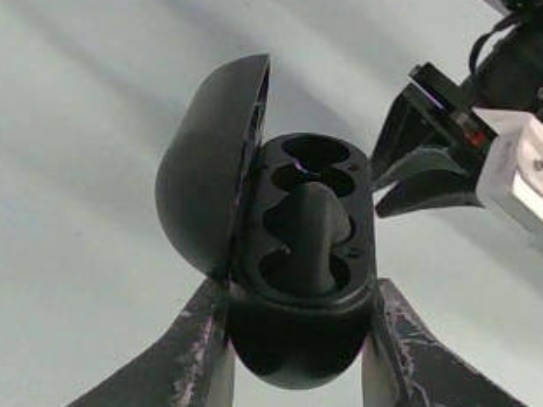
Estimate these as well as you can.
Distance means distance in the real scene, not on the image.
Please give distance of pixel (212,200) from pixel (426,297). 41.8 cm
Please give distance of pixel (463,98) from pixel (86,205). 23.2 cm
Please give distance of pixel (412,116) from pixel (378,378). 39.3 cm
